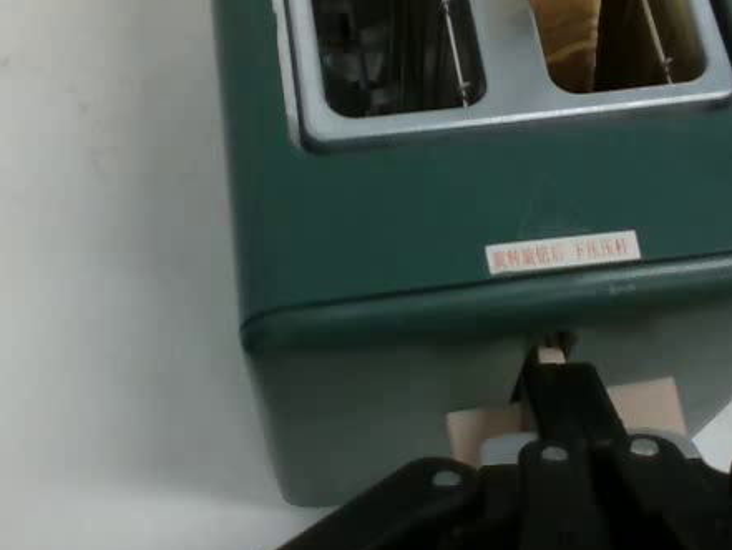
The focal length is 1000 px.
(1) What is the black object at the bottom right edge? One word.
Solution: Gripper
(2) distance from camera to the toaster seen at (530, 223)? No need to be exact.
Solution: 197 mm
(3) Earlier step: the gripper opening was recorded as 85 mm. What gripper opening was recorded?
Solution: 85 mm
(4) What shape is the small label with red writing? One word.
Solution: Rectangle
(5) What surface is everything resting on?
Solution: A plain white surface
